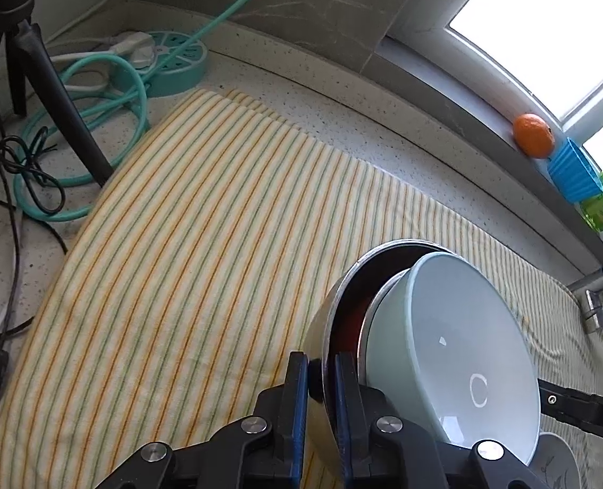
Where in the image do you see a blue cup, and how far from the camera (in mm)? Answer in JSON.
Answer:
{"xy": [573, 178], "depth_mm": 383}

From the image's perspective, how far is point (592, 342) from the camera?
0.34 meters

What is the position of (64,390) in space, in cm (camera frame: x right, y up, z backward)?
(-13.2, -7.5, -13.0)

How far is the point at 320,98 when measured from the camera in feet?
1.32

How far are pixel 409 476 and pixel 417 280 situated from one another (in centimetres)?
8.3

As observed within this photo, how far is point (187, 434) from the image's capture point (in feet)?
0.48

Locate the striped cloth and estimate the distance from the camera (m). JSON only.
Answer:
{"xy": [179, 295], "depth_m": 0.181}

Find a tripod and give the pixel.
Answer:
(35, 82)

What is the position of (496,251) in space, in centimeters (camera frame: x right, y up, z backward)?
(22.3, -0.4, -32.7)

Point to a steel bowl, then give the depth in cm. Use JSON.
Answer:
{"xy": [321, 326], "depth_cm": 12.2}

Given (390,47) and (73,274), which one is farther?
(390,47)

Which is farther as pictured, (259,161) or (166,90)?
(166,90)

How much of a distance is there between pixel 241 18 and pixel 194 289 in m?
0.36

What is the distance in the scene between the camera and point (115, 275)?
0.562 ft

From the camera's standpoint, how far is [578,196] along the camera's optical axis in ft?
1.30

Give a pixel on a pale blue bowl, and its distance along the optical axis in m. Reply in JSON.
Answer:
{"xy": [461, 348], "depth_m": 0.138}

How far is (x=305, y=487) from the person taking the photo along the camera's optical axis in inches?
5.88

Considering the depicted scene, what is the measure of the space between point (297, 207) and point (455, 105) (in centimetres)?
29.5

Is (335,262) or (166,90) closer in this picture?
(335,262)

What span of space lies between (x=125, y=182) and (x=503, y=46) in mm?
569

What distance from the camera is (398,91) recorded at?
1.269 ft

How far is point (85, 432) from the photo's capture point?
124mm
